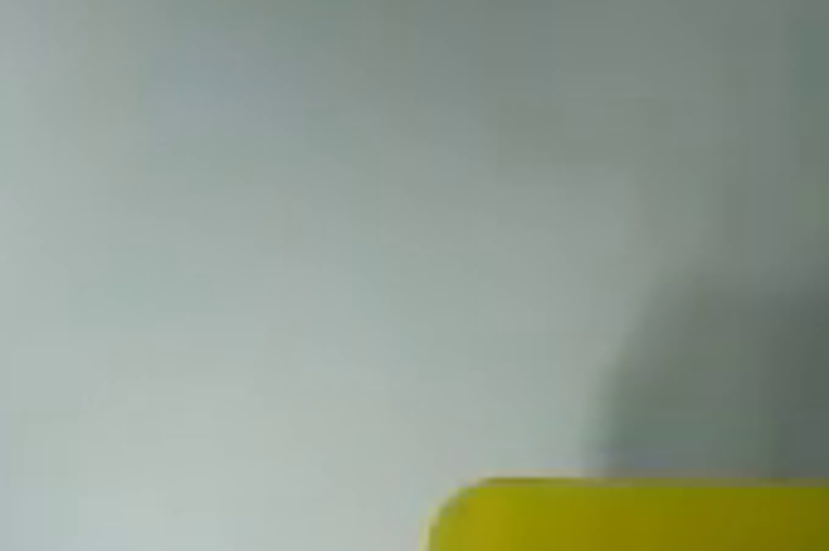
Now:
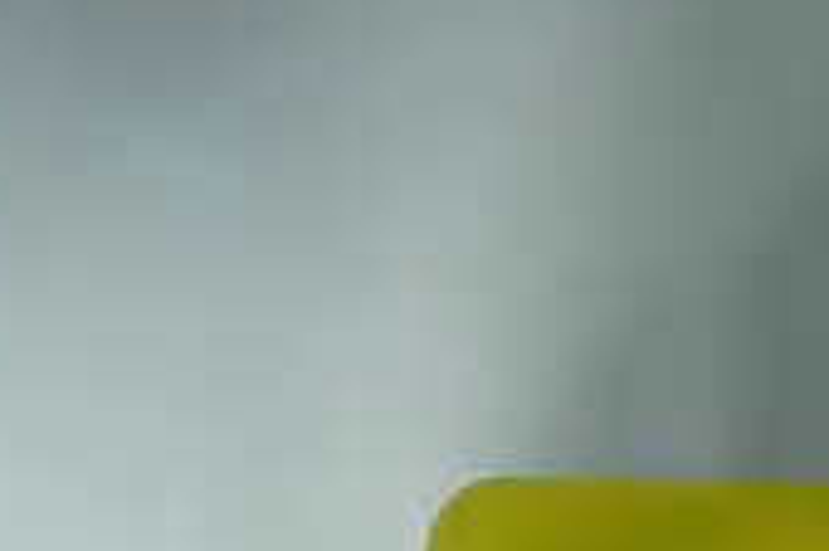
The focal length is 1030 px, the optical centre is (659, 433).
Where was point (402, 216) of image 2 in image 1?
[19, 323]
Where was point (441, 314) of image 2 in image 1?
[27, 418]
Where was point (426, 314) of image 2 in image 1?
[18, 414]
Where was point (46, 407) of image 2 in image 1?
out of view
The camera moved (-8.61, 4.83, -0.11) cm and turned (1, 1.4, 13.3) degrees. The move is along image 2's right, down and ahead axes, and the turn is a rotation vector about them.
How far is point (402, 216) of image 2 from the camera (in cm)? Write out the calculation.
In image 1: (19, 323)
Lens distortion: too large to triangulate
Depth ≈ 17.1 cm
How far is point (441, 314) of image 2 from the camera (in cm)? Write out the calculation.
In image 1: (27, 418)
Lens distortion: too large to triangulate
Depth ≈ 16.9 cm
